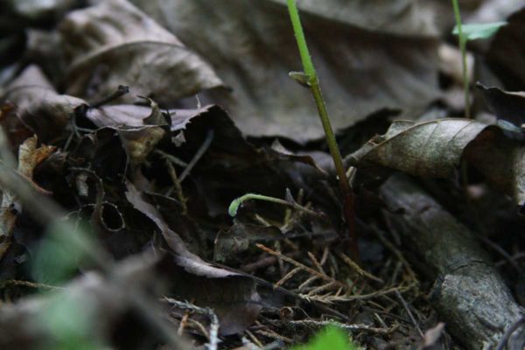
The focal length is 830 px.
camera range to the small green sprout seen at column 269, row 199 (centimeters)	23.9
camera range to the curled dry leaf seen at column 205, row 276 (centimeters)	22.9
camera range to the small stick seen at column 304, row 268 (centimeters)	24.0
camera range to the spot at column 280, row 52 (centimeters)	31.9
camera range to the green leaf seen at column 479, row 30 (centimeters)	26.5
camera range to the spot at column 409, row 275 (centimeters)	25.4
